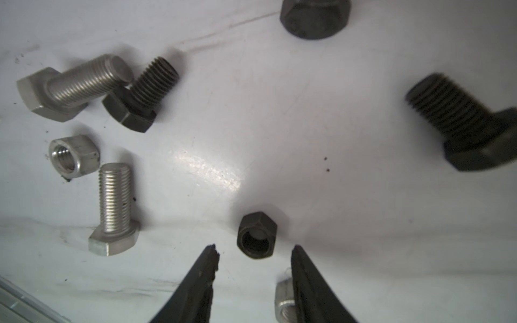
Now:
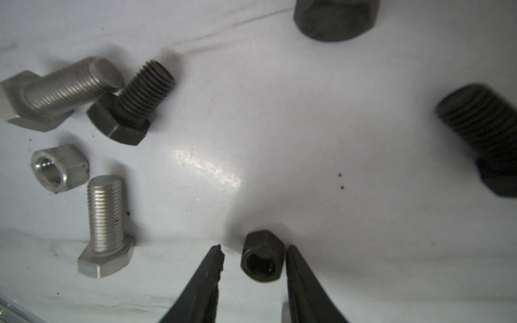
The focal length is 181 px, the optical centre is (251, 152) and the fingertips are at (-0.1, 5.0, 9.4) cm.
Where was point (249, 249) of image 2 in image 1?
[244, 227]
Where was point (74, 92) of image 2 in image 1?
[90, 85]
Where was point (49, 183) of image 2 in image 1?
[64, 169]
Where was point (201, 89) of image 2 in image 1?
[202, 83]
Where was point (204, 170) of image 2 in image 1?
[205, 157]
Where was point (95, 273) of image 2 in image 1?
[105, 251]
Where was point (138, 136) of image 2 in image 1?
[146, 124]
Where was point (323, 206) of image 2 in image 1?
[312, 189]
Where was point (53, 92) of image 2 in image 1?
[72, 85]
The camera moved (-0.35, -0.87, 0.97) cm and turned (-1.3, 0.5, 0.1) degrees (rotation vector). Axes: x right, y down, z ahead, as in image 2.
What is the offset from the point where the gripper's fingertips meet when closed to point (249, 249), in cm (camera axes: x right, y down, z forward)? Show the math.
Match in image 1: (244, 227)
Lens distortion: small
Corrected for the turn = (244, 227) rotated by (1.3, -0.5, -0.1) degrees = (243, 222)
Parallax in y = 222 - 249 = -27 px
Pixels from centre = 222 - 152 = 70 px
Depth = (focal length * move down - pixels from centre * move ahead) / parallax = (181 * (-0.87) - 70 * 0.97) / (-27) = (-157.47 - 67.9) / (-27) = -225.37 / (-27) = 8.3 cm
Right of the camera ~ -0.1 cm
Down from the camera ~ 4.2 cm
From the fingertips = (right, down, depth) - fingertips = (-0.1, 4.2, 8.3) - (-0.1, 5.0, 9.4) = (0.0, -0.8, -1.1) cm
Between the fingers? maybe
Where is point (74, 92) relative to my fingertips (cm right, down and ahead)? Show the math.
Match in image 1: (90, 85)
Lens distortion: small
Corrected for the turn = (90, 85) rotated by (1.3, -0.5, -0.1) degrees = (86, 80)
Parallax in x = 86 - 74 = 12 px
Pixels from centre = 86 - 251 = -165 px
Depth = (focal length * move right - pixels from centre * move ahead) / parallax = (181 * (-0.35) - (-165) * 0.97) / 12 = (-63.35 - (-160.05)) / 12 = 96.7 / 12 = 8.1 cm
Right of the camera ~ -7.9 cm
Down from the camera ~ -2.5 cm
From the fingertips = (right, down, depth) - fingertips = (-7.9, -2.5, 8.1) - (-0.1, 5.0, 9.4) = (-7.8, -7.5, -1.3) cm
Between the fingers? no
